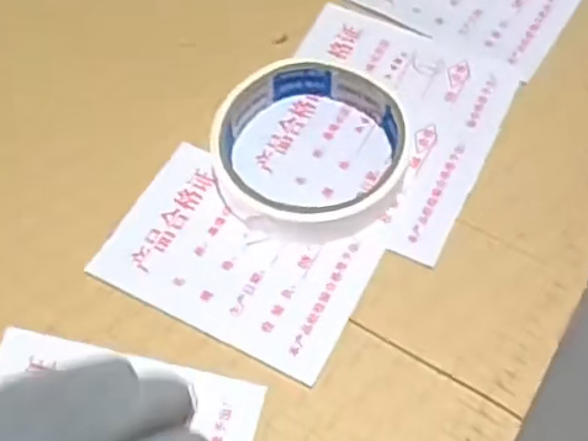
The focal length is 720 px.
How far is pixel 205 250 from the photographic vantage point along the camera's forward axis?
12.09 inches

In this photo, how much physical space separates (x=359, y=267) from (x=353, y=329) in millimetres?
28

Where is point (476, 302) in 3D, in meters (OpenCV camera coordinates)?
(0.075, 0.034, 0.293)

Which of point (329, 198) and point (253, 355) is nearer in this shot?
point (253, 355)

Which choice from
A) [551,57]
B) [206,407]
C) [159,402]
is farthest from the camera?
[551,57]

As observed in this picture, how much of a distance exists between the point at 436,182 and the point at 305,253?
6.9 centimetres

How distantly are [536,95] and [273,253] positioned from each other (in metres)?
0.150

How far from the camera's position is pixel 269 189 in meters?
0.323

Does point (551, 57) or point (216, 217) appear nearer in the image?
point (216, 217)

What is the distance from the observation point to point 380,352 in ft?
0.926

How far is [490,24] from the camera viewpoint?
1.207 ft

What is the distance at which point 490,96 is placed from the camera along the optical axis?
343 mm

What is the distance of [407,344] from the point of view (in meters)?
0.284

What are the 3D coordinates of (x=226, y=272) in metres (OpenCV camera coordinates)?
(-0.028, 0.022, 0.301)

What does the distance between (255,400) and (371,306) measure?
2.36 inches

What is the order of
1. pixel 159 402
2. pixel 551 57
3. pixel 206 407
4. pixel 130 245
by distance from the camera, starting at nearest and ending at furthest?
pixel 159 402
pixel 206 407
pixel 130 245
pixel 551 57

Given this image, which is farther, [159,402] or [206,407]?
[206,407]

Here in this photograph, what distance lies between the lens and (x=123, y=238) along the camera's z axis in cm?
31.0

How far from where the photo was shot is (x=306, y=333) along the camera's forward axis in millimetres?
286

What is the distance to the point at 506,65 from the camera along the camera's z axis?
0.353 metres

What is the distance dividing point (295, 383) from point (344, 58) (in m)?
0.168

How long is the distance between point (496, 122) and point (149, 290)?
17.5cm

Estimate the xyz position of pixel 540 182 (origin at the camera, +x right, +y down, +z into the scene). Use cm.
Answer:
(11.1, -1.7, 32.0)
